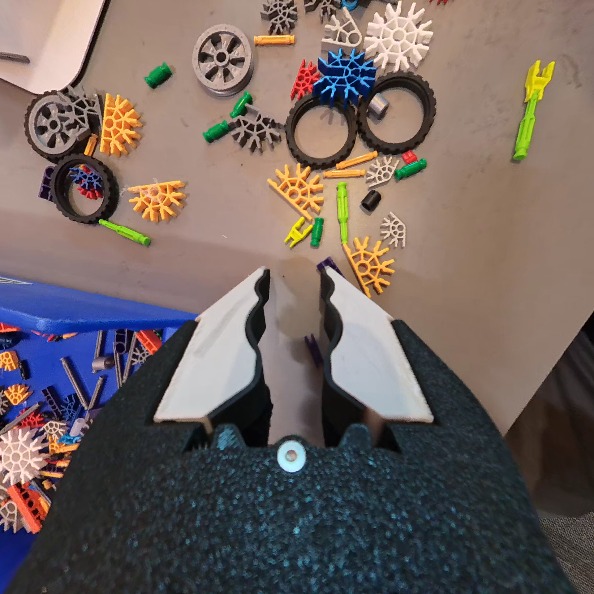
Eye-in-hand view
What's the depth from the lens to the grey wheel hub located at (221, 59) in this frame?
16.0 cm or so.
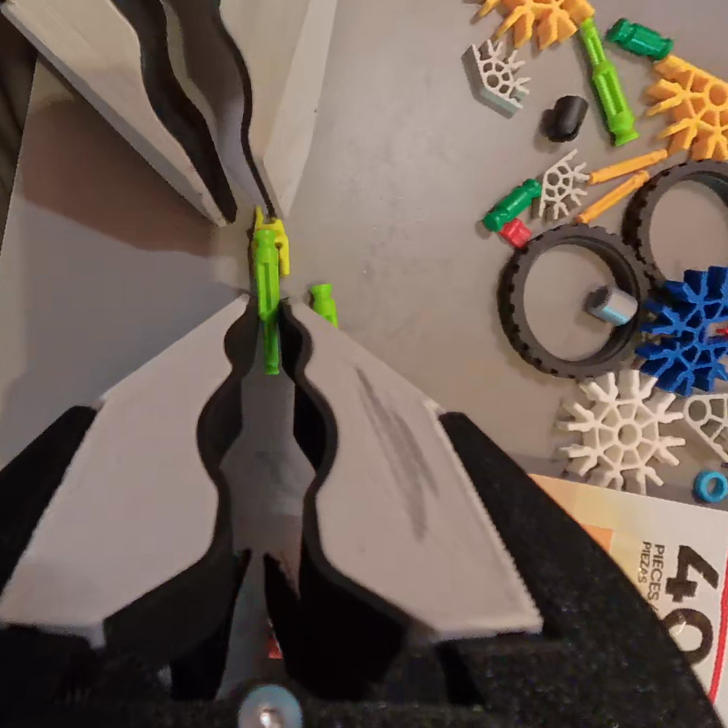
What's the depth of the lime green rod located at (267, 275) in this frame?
14.2 cm or so.
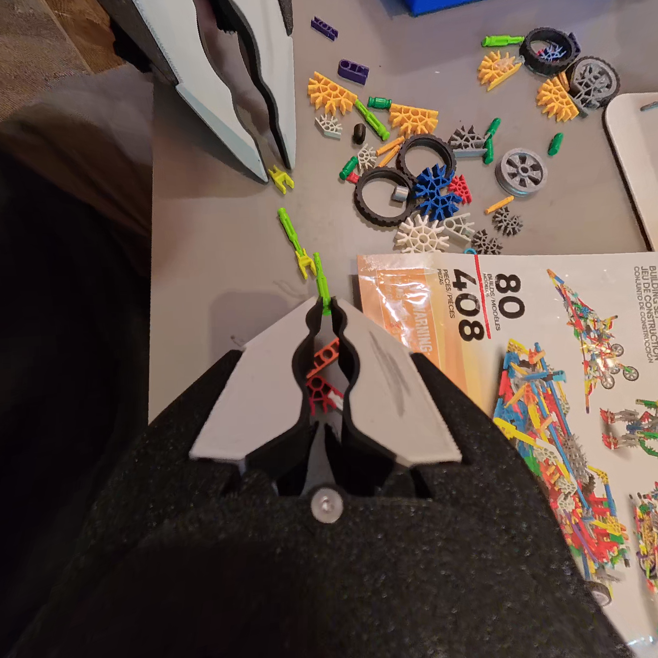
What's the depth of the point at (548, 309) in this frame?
19.0 cm or so.
